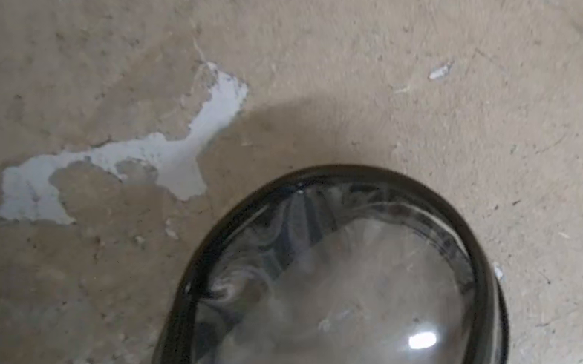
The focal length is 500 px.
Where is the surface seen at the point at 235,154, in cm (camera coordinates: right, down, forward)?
(-1.3, -0.6, 14.5)

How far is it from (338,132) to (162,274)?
0.058m

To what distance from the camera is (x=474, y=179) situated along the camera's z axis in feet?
0.465

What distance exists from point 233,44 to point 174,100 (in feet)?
0.069

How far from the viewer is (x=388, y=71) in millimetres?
146

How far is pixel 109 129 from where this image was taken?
0.479 ft

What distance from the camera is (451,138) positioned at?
0.143m

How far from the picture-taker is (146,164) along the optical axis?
0.145 metres

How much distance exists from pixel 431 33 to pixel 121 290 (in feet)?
0.351

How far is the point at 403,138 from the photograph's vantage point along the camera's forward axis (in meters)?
0.144

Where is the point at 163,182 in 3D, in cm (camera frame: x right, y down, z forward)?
(-3.1, 0.1, 14.4)

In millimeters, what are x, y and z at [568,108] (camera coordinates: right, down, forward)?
(87, -23, 144)

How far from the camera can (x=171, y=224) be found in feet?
0.468

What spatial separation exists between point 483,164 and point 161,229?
0.090 meters

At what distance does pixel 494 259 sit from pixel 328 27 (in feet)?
0.262

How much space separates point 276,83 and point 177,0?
0.032m

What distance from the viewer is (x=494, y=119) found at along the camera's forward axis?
0.144 meters

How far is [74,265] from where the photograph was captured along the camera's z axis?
0.467ft
